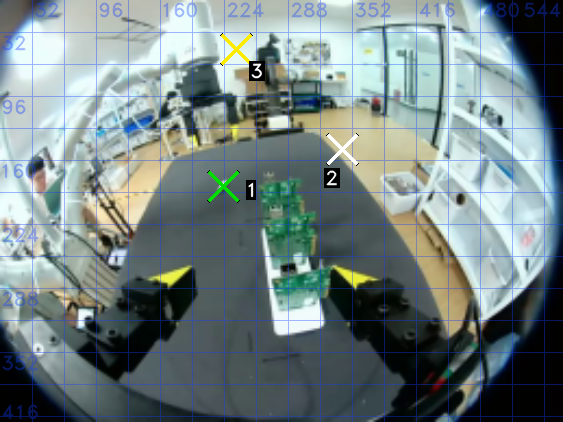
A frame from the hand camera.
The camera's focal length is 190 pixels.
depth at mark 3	2.64 metres
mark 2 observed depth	2.18 metres
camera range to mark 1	0.54 metres
